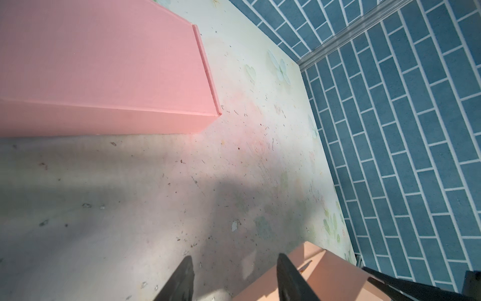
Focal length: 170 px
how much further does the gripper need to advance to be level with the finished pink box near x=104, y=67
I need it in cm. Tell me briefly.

About 6.5 centimeters, forward only.

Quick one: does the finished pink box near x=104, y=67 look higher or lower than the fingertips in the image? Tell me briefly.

The finished pink box near x=104, y=67 is higher in the image.

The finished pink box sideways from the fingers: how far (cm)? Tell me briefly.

For the finished pink box: 8.3 centimeters left.

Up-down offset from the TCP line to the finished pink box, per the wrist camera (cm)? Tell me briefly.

Estimate: 9.1 centimeters up.

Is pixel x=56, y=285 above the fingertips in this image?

No.

